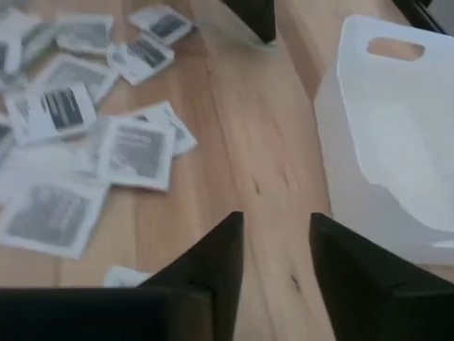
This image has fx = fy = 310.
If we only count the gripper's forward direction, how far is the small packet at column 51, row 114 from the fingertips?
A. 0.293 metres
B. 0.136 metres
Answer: B
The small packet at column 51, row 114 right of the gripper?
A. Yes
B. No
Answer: B
